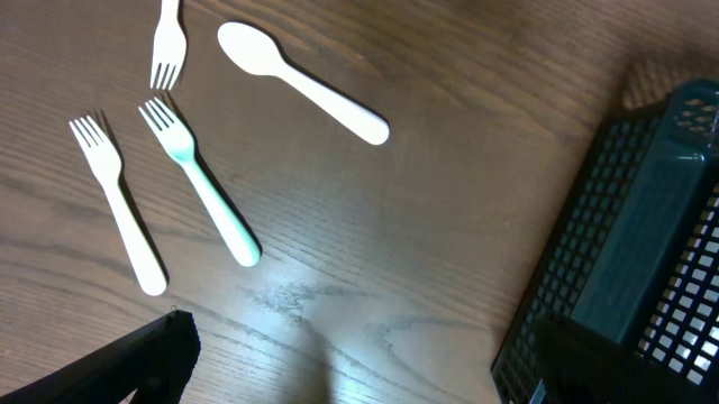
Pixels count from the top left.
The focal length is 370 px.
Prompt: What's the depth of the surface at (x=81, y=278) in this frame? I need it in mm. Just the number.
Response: 327

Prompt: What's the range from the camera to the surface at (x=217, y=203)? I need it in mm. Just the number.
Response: 316

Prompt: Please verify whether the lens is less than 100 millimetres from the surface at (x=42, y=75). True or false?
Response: False

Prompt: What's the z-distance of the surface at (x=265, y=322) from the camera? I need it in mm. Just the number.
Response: 335

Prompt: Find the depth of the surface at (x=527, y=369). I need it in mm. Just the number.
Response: 284

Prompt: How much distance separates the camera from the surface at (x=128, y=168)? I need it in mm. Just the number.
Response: 315

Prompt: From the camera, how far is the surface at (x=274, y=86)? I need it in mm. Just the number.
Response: 308

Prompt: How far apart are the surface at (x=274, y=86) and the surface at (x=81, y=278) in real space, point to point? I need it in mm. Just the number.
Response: 247

